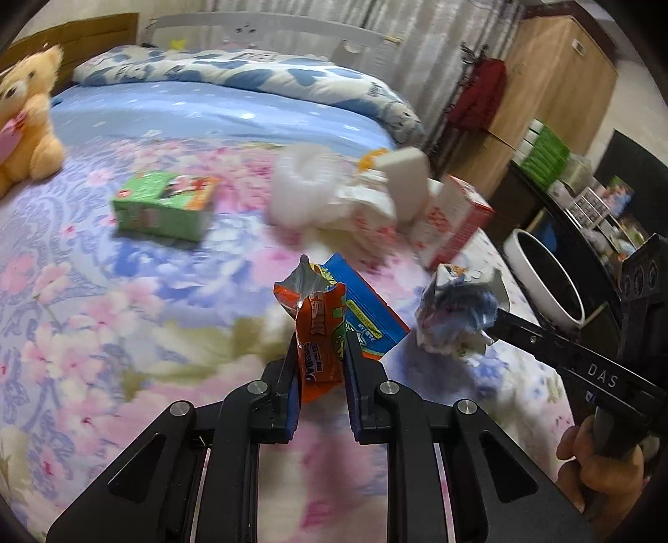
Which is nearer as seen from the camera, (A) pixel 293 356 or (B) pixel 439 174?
(A) pixel 293 356

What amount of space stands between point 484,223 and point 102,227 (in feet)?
1.130

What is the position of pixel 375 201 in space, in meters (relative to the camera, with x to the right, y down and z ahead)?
(0.040, -0.054, 0.184)

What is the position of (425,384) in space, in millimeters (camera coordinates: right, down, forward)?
(73, 76, 159)

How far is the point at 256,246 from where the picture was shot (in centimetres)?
19.9

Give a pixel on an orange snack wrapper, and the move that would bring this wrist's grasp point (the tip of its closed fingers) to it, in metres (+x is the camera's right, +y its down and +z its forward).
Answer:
[320, 330], offset (0.000, -0.014, -0.034)

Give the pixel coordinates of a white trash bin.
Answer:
(547, 280)

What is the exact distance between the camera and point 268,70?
29.98 inches

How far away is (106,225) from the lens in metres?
0.166

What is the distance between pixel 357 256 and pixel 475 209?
4.43 inches

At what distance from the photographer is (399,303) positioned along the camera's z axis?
0.201m

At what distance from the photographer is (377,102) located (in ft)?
2.425

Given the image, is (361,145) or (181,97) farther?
(181,97)

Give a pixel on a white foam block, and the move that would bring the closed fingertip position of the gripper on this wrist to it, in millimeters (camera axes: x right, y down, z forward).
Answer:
[407, 184], offset (81, -119, 90)

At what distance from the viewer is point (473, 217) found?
19.0cm

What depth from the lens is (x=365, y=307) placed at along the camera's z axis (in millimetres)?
128

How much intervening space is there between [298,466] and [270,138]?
0.507 m

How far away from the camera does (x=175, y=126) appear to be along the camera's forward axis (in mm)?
428

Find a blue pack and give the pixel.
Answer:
(361, 305)

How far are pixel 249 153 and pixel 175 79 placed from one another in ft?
3.318

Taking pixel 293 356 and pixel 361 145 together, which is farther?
pixel 361 145

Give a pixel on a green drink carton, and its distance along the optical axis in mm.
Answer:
(163, 205), 159 mm
